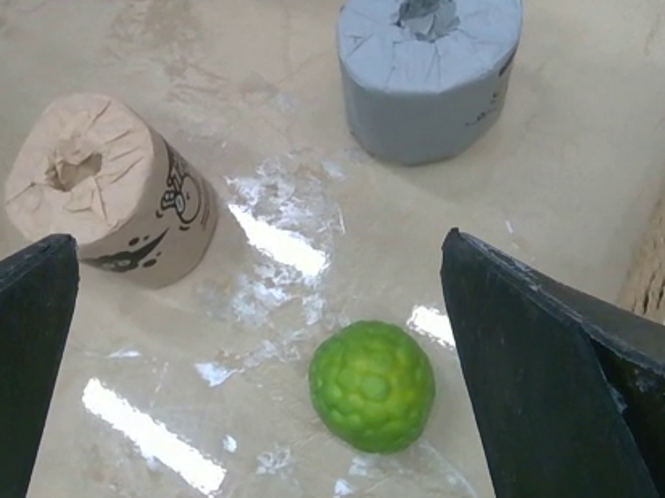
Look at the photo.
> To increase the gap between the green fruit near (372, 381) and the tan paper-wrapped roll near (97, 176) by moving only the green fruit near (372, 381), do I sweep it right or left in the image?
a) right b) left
a
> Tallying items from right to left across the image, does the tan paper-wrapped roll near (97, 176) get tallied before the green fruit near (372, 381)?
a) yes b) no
b
